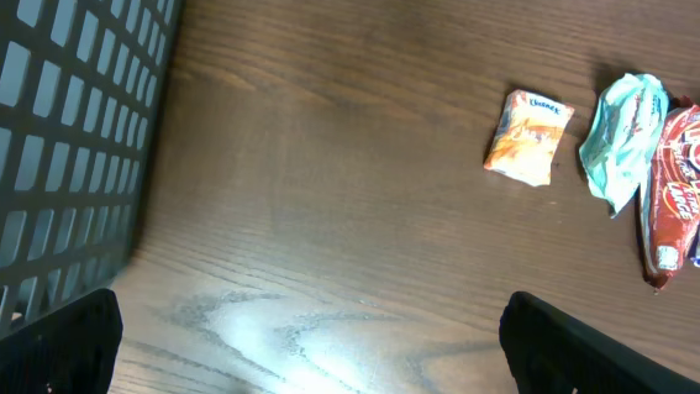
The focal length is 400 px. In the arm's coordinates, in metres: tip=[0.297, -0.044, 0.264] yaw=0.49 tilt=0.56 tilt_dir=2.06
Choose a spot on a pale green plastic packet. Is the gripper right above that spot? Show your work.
Pale green plastic packet: at (619, 147)
Where the gripper would land: (306, 241)
Error right in the picture ≈ 0.258 m
Error up in the picture ≈ 0.081 m
Picture right, in the arm's axes = (cos(yaw), sin(yaw)) = (cos(0.49), sin(0.49)) = (0.882, 0.471)
Picture up, in the arm's axes = (-sin(yaw), cos(yaw)) = (-0.471, 0.882)
Move = error right × picture right + error up × picture up = 0.258 × (0.882, 0.471) + 0.081 × (-0.471, 0.882) = (0.189, 0.193) m
Goal = tip + move = (0.297, -0.044) + (0.189, 0.193) = (0.486, 0.149) m
Distance to move = √(0.189² + 0.193²) = 0.270 m
Lined up (within 0.02 m)? 0.270 ≥ 0.02, so no
